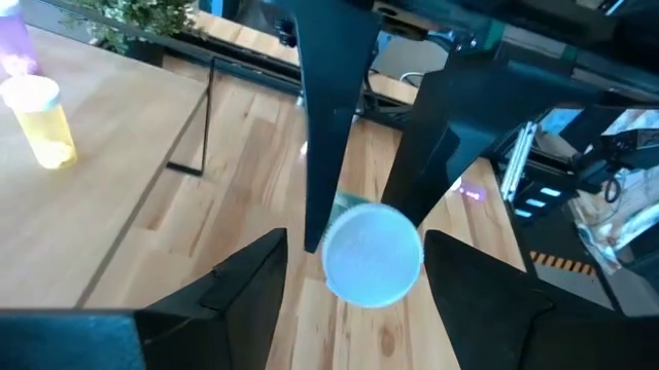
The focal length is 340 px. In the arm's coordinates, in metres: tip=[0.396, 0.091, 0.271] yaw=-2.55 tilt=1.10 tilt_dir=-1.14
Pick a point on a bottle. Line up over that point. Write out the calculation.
Bottle: at (28, 91)
Going straight down, the gripper lands at: (362, 245)
Gap right in the picture: about -0.176 m
Gap up in the picture: about 0.113 m
Picture right, in the arm's axes = (cos(yaw), sin(yaw)) = (cos(-2.55), sin(-2.55)) = (-0.830, -0.558)
Picture up, in the arm's axes = (-sin(yaw), cos(yaw)) = (0.558, -0.830)
Move = gap right * picture right + gap up * picture up = -0.176 * (-0.830, -0.558) + 0.113 * (0.558, -0.830) = (0.209, 0.004) m
New position = tip + move = (0.396, 0.091) + (0.209, 0.004) = (0.605, 0.095) m
Length of the move = sqrt(0.209^2 + 0.004^2) = 0.209 m
Lined up before moving (within 0.02 m)? 0.209 >= 0.02, so no
